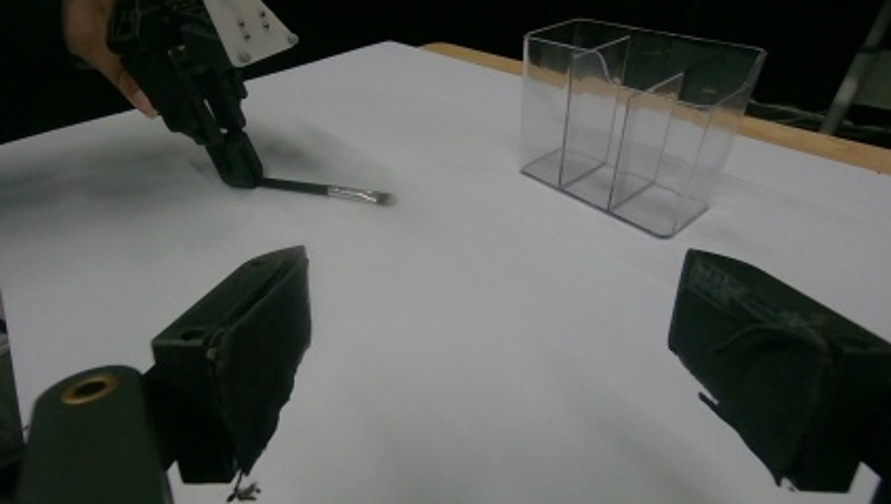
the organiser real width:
13.1 cm
